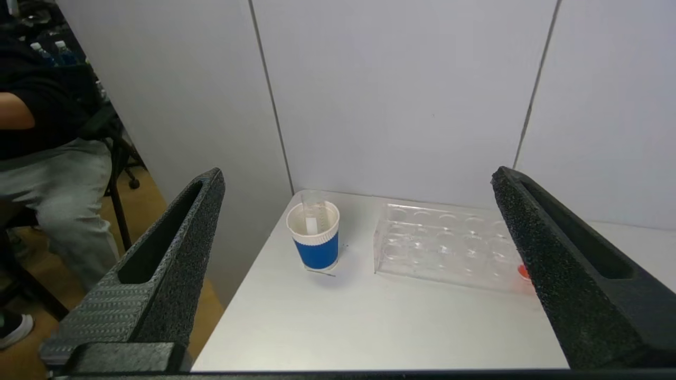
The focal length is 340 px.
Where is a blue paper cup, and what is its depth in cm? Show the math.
Position in the image: (318, 246)
Endpoints: (292, 235), (337, 235)
Size in the image = 337 − 292 = 45 px
Actual size ≈ 6.8 cm
Distance = focal length × actual size ÷ size in the image = 340 × 6.8 ÷ 45 = 51.4 cm
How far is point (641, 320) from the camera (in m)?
0.06
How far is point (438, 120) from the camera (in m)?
0.53
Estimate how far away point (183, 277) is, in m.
0.09
